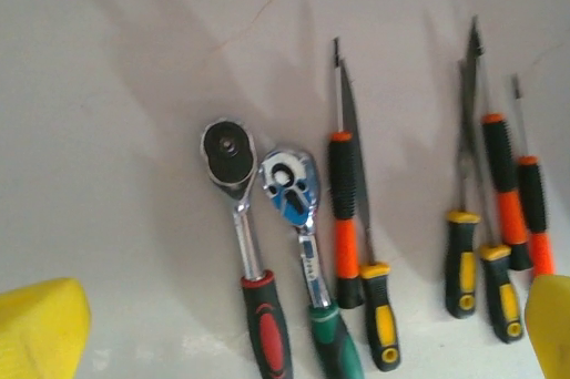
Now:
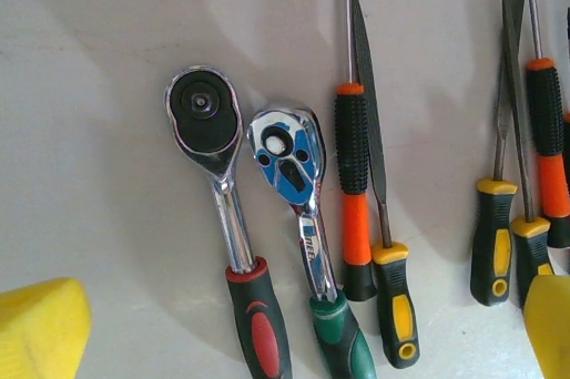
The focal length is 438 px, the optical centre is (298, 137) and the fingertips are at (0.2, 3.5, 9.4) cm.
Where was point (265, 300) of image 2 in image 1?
[272, 303]
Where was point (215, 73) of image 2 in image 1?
[237, 123]
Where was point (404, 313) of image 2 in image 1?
[387, 320]
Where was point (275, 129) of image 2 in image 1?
[281, 165]
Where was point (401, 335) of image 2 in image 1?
[385, 340]
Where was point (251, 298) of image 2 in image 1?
[260, 301]
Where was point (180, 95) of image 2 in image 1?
[211, 139]
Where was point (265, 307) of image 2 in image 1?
[272, 309]
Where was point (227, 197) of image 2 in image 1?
[243, 218]
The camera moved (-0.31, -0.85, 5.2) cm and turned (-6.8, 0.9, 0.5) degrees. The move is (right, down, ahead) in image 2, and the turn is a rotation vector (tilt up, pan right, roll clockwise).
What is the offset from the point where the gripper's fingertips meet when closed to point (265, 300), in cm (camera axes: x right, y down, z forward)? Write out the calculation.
In image 1: (272, 303)
Lens distortion: small
Without the rotation = (272, 303) rotated by (6.8, -0.9, -0.5) degrees = (267, 246)
Parallax in y = 246 - 300 = -54 px
Pixels from centre = 246 - 137 = 109 px
Depth = (focal length · move down - pixels from centre · move ahead) / parallax = (438 · (-0.85) - 109 · 5.2) / (-54) = (-372.3 - 566.8) / (-54) = -939.1 / (-54) = 17.4 cm
Right of the camera = (x - centre x) · depth / focal length = (265 - 298) · 17.4 / 438 = -1.3 cm
Down from the camera = (y - centre y) · depth / focal length = (300 - 137) · 17.4 / 438 = 6.5 cm
Offset = (right, down, depth) - fingertips = (-1.3, 6.5, 17.4) - (0.2, 3.5, 9.4) = (-1.5, 3.0, 8.0) cm
Would the fingertips close on that exact spot? no
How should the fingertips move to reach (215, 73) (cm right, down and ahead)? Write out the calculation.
In image 1: (237, 123)
Lens distortion: small, but the shift is too small to rely on once the turn is undone
Depth ≈ 15.9 cm
Right of the camera = (x - centre x) · depth / focal length = (215 - 298) · 15.9 / 438 = -3.0 cm
Down from the camera = (y - centre y) · depth / focal length = (73 - 137) · 15.9 / 438 = -2.3 cm
Offset = (right, down, depth) - fingertips = (-3.0, -2.3, 15.9) - (0.2, 3.5, 9.4) = (-3.2, -5.8, 6.5) cm
Would the fingertips close on that exact spot? no
